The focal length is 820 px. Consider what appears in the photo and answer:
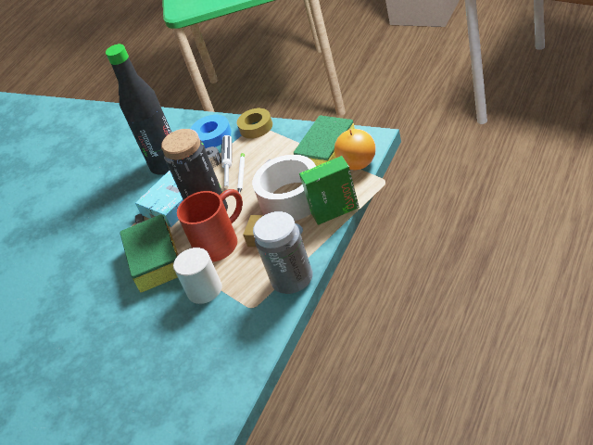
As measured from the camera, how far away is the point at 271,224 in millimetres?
1069

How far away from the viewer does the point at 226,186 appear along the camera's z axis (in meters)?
1.304

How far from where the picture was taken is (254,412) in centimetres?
101.1

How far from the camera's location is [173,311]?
1.151 metres

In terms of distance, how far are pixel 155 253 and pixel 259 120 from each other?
0.353 meters

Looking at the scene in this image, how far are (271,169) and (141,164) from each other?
282 millimetres

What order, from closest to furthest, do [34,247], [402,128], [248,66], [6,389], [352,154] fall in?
[6,389] → [352,154] → [34,247] → [402,128] → [248,66]

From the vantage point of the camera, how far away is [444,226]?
2.069m

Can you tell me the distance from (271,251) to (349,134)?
275 mm

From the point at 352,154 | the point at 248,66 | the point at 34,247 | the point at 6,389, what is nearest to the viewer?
the point at 6,389

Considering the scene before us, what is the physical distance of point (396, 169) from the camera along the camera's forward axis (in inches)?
89.25

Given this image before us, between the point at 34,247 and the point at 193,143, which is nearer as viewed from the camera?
the point at 193,143

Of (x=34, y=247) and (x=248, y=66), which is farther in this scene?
(x=248, y=66)

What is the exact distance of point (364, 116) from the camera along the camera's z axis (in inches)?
97.26

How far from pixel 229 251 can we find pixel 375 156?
281mm

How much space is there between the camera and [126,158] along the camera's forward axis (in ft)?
4.730

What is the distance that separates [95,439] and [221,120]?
614 millimetres

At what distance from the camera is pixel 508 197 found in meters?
2.088

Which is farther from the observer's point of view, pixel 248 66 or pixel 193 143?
pixel 248 66

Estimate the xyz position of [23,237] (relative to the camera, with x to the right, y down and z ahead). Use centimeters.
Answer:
(-45.1, 2.5, 134.9)

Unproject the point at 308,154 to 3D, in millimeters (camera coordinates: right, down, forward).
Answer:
(18, -108, 1289)

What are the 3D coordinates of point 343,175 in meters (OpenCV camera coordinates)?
(0.067, -0.067, 1.162)

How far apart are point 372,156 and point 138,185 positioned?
40.6 cm
